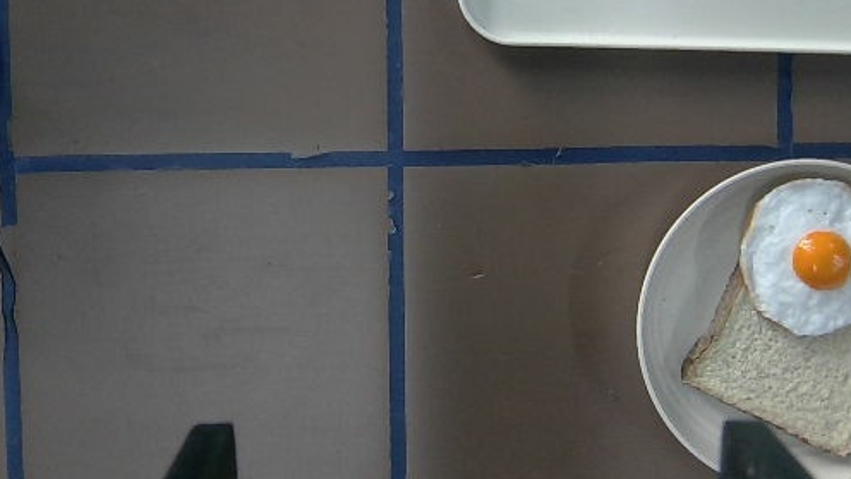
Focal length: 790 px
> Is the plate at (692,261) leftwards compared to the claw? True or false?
False
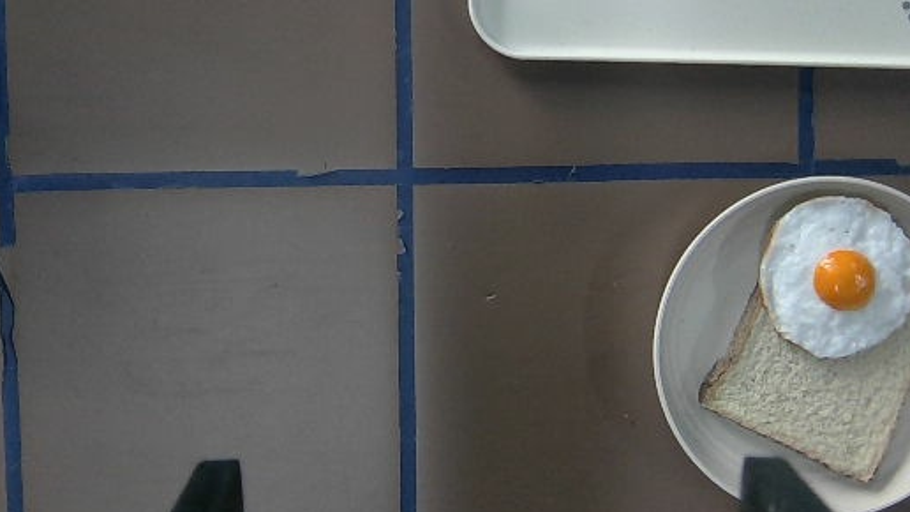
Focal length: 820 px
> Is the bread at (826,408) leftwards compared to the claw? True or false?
False
